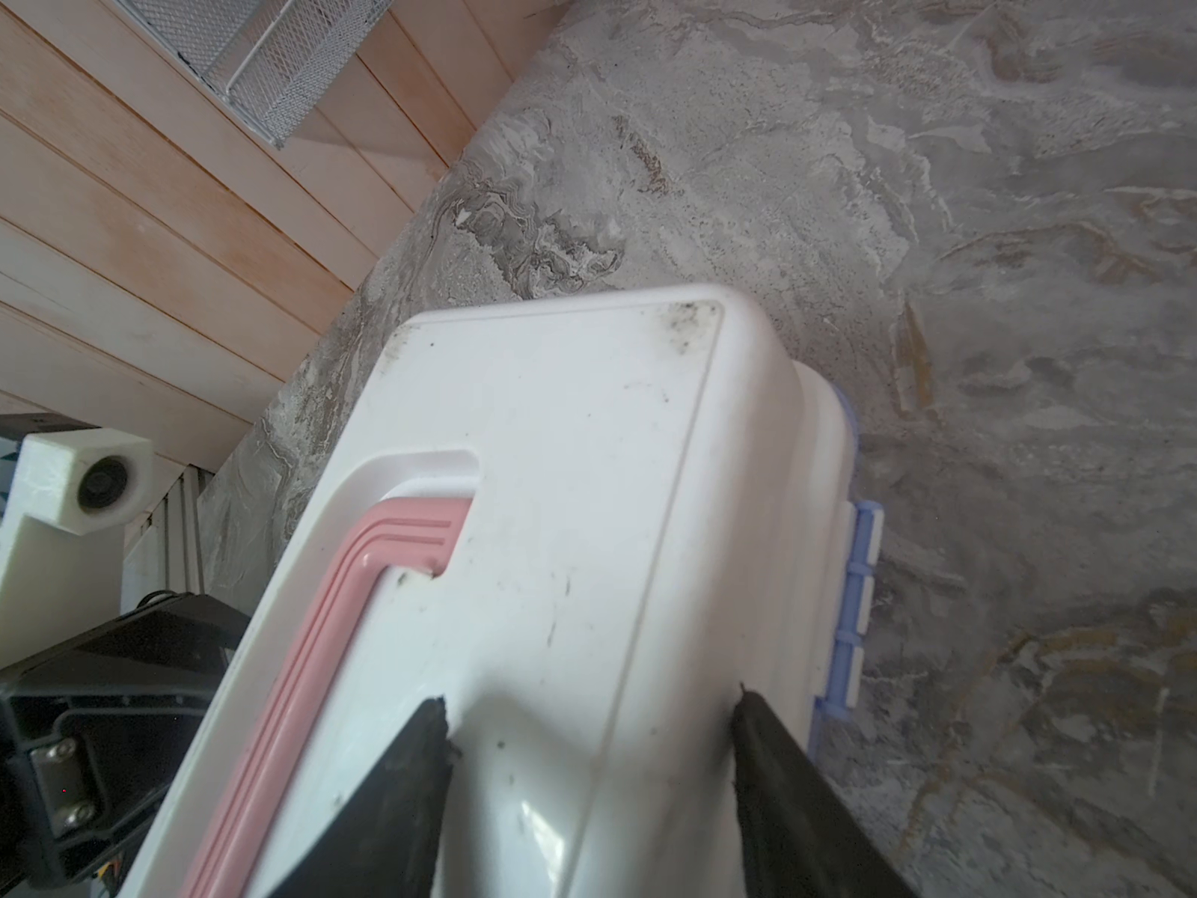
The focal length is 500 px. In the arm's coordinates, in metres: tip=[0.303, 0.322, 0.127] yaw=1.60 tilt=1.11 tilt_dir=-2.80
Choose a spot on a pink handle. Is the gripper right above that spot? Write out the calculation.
Pink handle: pixel (406, 534)
Spot straight below the gripper: (573, 726)
Gap right in the picture: about -0.048 m
Gap up in the picture: about 0.044 m
Picture right, in the arm's axes = (cos(yaw), sin(yaw)) = (cos(1.60), sin(1.60)) = (-0.029, 1.000)
Picture up, in the arm's axes = (-sin(yaw), cos(yaw)) = (-1.000, -0.029)
Move = gap right * picture right + gap up * picture up = -0.048 * (-0.029, 1.000) + 0.044 * (-1.000, -0.029) = (-0.043, -0.049) m
Goal = tip + move = (0.303, 0.322) + (-0.043, -0.049) = (0.260, 0.273) m
Length of the move = sqrt((-0.043)^2 + (-0.049)^2) = 0.065 m
Lined up (within 0.02 m)? 0.065 >= 0.02, so no
